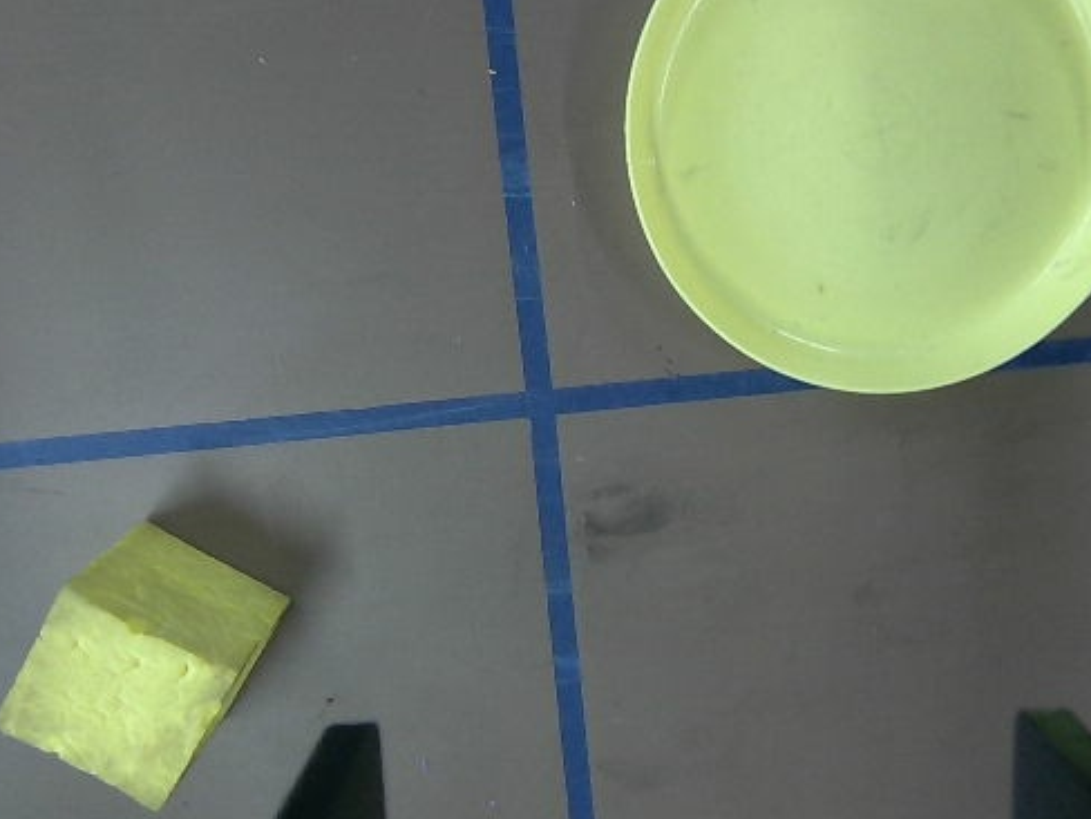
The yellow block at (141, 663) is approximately 6.4 cm in width.
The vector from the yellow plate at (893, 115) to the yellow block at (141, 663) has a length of 31.3 cm.
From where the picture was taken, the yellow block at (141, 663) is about 33.1 cm away.
